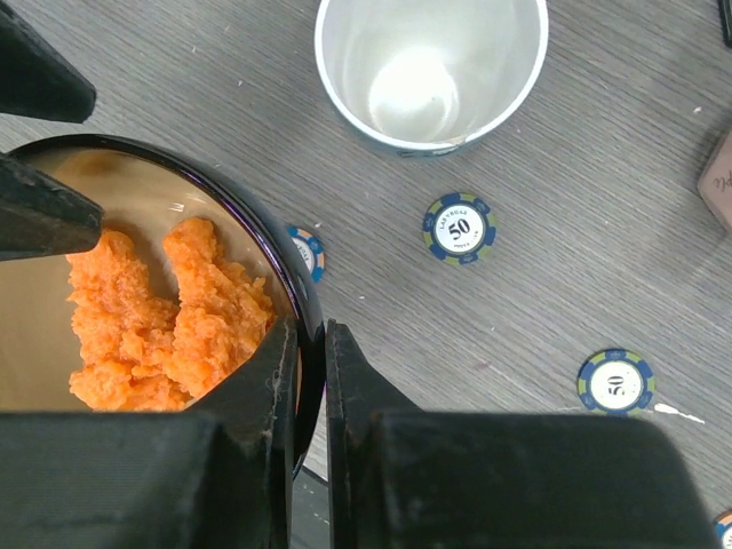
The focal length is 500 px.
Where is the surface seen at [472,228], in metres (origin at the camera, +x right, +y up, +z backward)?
(0.059, 0.026, -0.283)

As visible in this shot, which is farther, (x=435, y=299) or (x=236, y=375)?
(x=435, y=299)

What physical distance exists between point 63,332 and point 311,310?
9.7 centimetres

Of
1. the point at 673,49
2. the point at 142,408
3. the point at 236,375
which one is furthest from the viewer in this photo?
the point at 673,49

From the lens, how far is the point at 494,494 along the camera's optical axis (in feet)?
0.10

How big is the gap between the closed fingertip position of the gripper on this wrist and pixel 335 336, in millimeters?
25

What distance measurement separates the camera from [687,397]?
28.9 centimetres

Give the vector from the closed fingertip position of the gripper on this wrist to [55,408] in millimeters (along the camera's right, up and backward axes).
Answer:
(-91, -29, -13)

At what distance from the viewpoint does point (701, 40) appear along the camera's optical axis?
0.899 feet

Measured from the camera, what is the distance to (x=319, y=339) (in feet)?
0.41

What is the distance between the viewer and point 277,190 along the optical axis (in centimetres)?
28.8

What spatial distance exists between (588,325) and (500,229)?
73 millimetres

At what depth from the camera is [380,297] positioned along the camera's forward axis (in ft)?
0.95

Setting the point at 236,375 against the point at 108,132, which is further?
the point at 108,132

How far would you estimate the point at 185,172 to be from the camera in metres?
0.12

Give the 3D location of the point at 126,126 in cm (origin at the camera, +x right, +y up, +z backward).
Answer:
(-14.6, 9.0, -28.8)

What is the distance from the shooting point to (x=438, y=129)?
10.90 inches

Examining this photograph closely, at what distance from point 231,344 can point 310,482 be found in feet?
0.60

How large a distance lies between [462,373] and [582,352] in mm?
67

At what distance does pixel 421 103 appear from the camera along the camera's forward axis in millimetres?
276

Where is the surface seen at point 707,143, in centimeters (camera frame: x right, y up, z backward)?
(18.1, 7.0, -27.8)

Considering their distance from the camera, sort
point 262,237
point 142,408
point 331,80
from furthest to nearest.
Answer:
point 331,80 > point 142,408 > point 262,237

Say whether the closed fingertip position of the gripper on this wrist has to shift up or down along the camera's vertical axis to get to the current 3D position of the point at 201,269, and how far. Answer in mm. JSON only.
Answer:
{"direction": "up", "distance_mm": 19}

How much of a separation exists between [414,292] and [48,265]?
19.0cm

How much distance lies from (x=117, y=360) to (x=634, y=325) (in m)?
0.27

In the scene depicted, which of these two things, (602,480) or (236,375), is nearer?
(602,480)

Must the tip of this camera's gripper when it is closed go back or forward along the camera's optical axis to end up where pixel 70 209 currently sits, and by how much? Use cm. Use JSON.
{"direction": "back", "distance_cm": 3.6}
